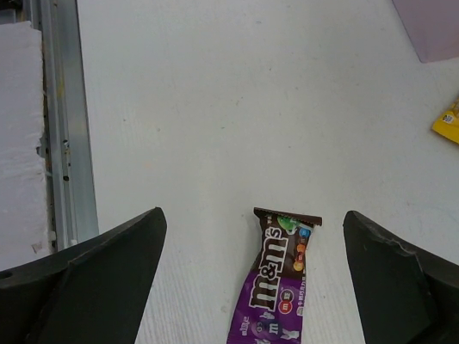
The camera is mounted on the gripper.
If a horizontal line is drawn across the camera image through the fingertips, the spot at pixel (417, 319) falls below it.
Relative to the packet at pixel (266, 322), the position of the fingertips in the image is higher.
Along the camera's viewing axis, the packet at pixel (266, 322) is 11 in out.
